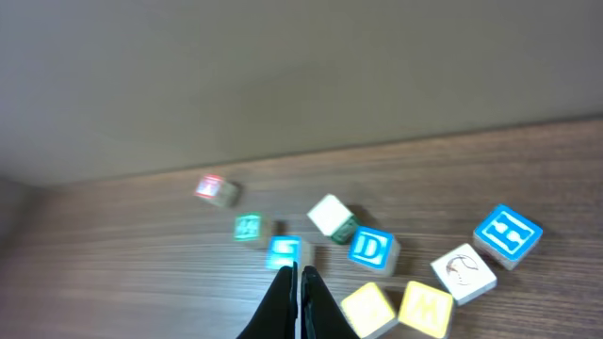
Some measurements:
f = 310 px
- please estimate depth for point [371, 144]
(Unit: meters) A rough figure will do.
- Approximately 0.33 m
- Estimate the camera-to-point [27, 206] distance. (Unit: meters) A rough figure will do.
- Approximately 0.64 m
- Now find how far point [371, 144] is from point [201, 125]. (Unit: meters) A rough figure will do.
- Approximately 0.20 m
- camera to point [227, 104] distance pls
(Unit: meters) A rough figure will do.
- Approximately 0.31 m
